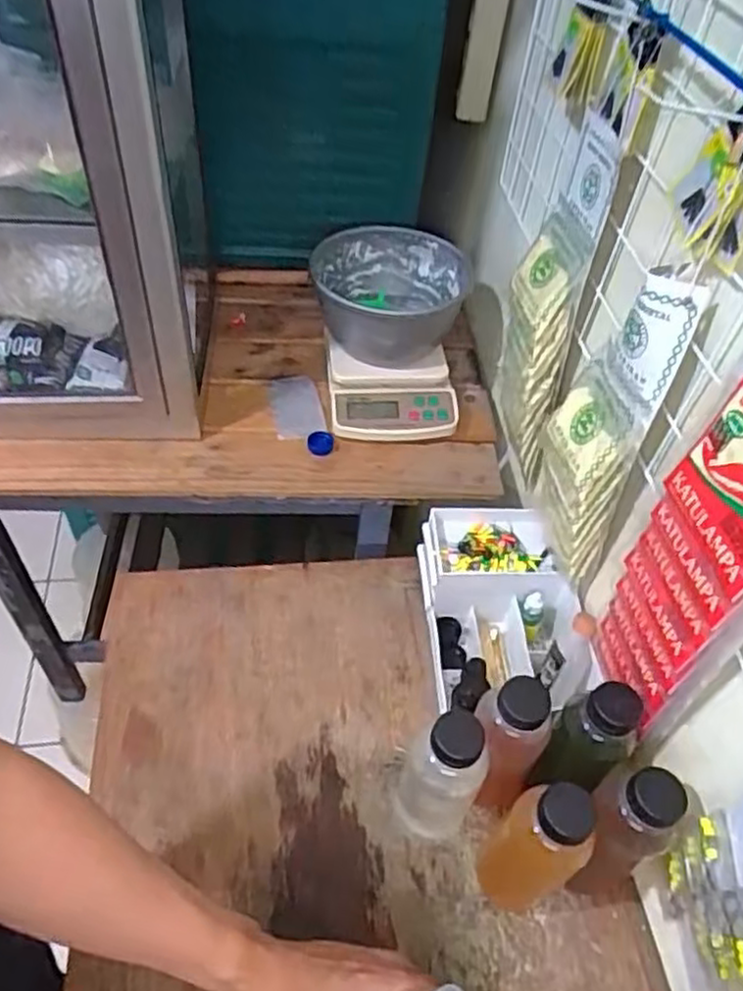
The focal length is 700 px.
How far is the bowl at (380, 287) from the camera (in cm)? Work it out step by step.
Endpoints: (310, 277), (471, 277)
True size ≈ 20.2 cm
Apparent size = 471 - 310 = 161 px
Distance = focal length * true size / apparent size = 700 * 20.2 / 161 = 87.8 cm
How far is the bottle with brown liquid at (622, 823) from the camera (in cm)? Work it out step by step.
Endpoints: (645, 766), (609, 894)
True size ≈ 11.1 cm
Apparent size = sqrt((645 - 609)^2 + (894 - 766)^2) = 133 px
Distance = focal length * true size / apparent size = 700 * 11.1 / 133 = 58.4 cm
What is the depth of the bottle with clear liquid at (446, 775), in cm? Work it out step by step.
Endpoints: (472, 713), (411, 833)
True size ≈ 11.5 cm
Apparent size = sqrt((472 - 411)^2 + (833 - 713)^2) = 135 px
Distance = focal length * true size / apparent size = 700 * 11.5 / 135 = 59.6 cm
